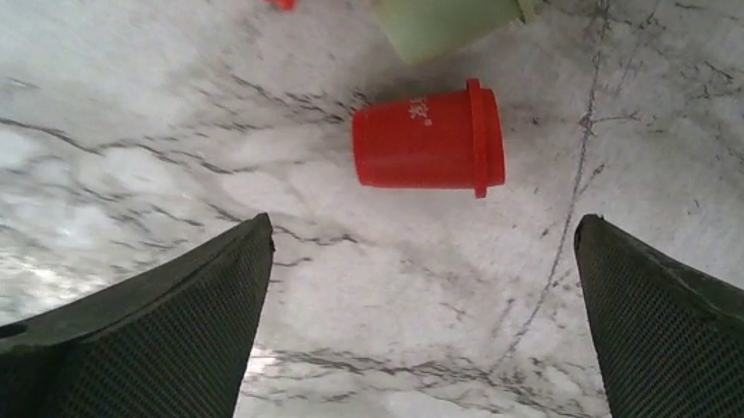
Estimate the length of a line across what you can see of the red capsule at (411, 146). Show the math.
Real size ≈ 4.4 cm
Edge pixels: (352, 154), (501, 135)
Size in pixels = √((501 − 352)² + (154 − 135)²) = 150 px
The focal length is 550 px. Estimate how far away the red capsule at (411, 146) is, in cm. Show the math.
Depth = focal length × real size ÷ size in pixels = 550 × 4.4 ÷ 150 = 16.1 cm
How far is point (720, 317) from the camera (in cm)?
8.2
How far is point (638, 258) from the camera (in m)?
0.110
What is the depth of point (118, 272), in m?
0.182
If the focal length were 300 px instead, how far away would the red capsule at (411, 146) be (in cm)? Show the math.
Depth = focal length × real size ÷ size in pixels = 300 × 4.4 ÷ 150 = 8.8 cm
